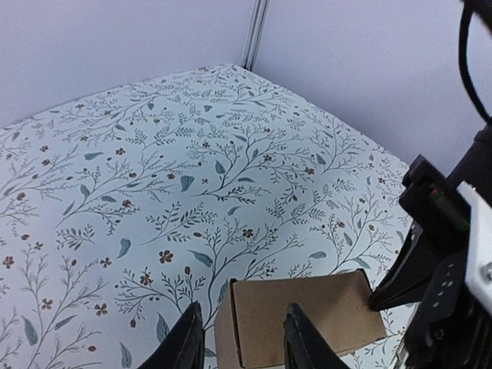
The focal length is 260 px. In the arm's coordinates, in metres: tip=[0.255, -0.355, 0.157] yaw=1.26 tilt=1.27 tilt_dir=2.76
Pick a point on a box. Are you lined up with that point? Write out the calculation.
Box: at (250, 318)
Spot straight below the gripper: (208, 363)
Error right in the image ~ 0.015 m
Error up in the image ~ 0.018 m
Image right, in the arm's axes = (cos(yaw), sin(yaw)) = (cos(1.26), sin(1.26)) = (0.306, 0.952)
Image up, in the arm's axes = (-sin(yaw), cos(yaw)) = (-0.952, 0.306)
Move = error right * image right + error up * image up = 0.015 * (0.306, 0.952) + 0.018 * (-0.952, 0.306) = (-0.013, 0.020) m
Target = tip + move = (0.255, -0.355) + (-0.013, 0.020) = (0.242, -0.335) m
Length of the move = sqrt((-0.013)**2 + 0.020**2) = 0.024 m
Lined up (within 0.02 m)? 0.024 >= 0.02, so no
